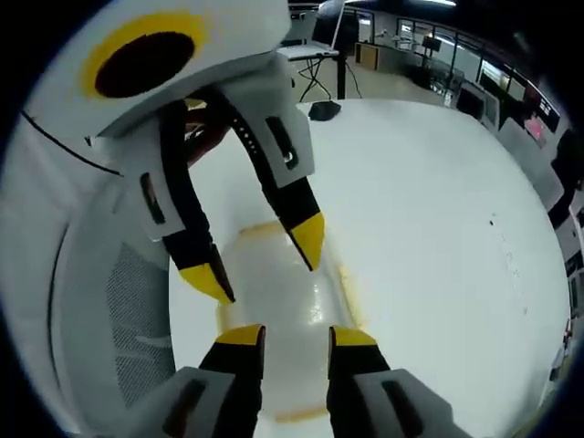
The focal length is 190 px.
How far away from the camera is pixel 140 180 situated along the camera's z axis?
0.070 m

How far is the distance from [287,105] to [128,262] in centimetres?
31.7

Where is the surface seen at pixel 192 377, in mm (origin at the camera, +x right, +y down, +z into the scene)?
(-34, 50, 45)

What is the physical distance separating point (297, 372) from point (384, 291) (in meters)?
0.141

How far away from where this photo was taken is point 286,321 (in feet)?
0.678

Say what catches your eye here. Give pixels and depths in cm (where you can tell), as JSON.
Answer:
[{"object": "yellow latch", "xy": [352, 294], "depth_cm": 21.4}, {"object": "white table", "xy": [438, 228], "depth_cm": 23.9}, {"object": "chair", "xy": [105, 310]}]

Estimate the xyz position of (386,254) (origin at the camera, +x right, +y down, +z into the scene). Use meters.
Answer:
(0.124, 0.030, 0.232)

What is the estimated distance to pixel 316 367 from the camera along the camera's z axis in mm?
176

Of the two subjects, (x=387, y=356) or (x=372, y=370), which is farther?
(x=387, y=356)

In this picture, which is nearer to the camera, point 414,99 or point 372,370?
point 372,370

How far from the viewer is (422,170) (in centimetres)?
30.0

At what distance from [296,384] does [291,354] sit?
39mm

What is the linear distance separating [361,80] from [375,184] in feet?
6.262

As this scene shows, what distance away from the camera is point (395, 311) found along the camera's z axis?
195 mm

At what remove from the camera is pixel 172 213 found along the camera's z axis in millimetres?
83

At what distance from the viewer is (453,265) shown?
8.17 inches

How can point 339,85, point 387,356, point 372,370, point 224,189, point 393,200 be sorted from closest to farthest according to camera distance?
point 372,370, point 387,356, point 393,200, point 224,189, point 339,85

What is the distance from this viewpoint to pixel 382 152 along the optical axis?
1.082 ft
